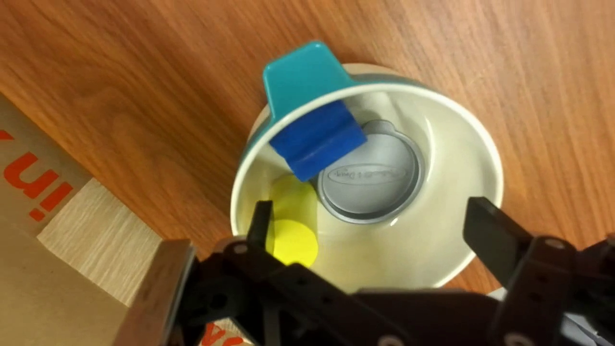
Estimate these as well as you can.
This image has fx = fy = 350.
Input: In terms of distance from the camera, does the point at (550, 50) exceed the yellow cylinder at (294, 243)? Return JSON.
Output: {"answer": true}
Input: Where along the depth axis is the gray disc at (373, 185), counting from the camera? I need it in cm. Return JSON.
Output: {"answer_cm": 20.5}
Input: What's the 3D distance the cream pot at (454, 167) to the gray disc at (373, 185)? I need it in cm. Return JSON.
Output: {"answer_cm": 4.5}
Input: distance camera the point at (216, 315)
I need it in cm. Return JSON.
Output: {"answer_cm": 11.6}
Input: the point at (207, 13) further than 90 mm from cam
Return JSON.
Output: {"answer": true}
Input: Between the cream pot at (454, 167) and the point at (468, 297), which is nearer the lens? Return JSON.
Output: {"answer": "point at (468, 297)"}
